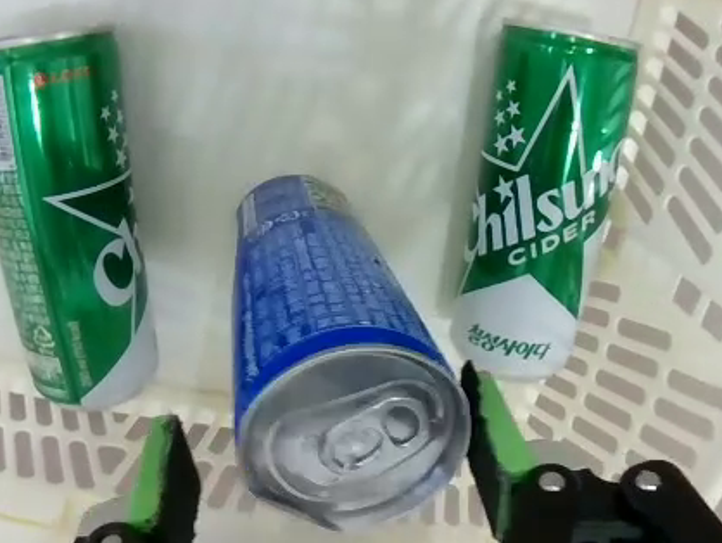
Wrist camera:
Q: Give me the range from the camera to the blue can @ x=327, y=329. Use mm.
A: Around 128 mm
Q: Now find how far pixel x=512, y=52 is from pixel x=223, y=384. Use mm.
A: Around 185 mm
Q: How far is it from the blue can @ x=327, y=329 over to pixel x=142, y=109? Use mm.
A: Around 138 mm
Q: How far back from the lens is pixel x=234, y=502? Use mm.
A: Around 223 mm
Q: Guess how far pixel x=424, y=172 is from the lens. Use mm.
A: Around 250 mm
Q: Please determine whether pixel x=223, y=384 is closer to the camera than pixel x=291, y=142. Write 1 for yes and 0 for no.
A: 0
Q: What is the Euclidean distance between pixel x=436, y=469 and pixel x=291, y=142? Use mm.
A: Around 144 mm
